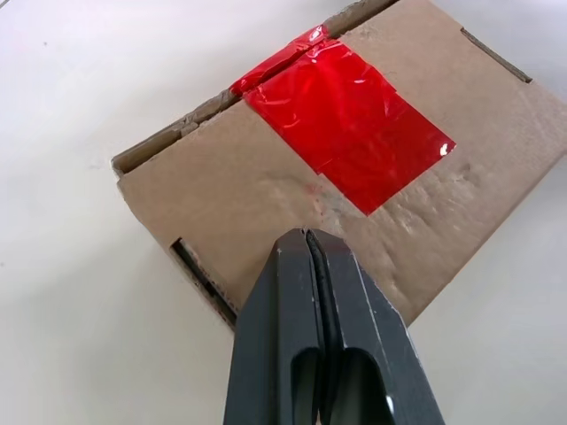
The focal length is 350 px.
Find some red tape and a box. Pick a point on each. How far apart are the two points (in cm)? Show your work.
Red tape: at (330, 104), depth ≈ 12.0 cm
Box: at (217, 186), depth ≈ 10.7 cm
Offset in the image plane ≈ 4.7 cm
Depth offset = 12.0 - 10.7 = 1.3 cm
Straight-line distance = sqrt(offset in the image plane^2 + depth offset^2) = sqrt(4.7^2 + 1.3^2) = 4.9 cm
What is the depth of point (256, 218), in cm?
10.4
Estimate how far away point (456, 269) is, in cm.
10.3
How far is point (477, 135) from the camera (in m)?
0.120
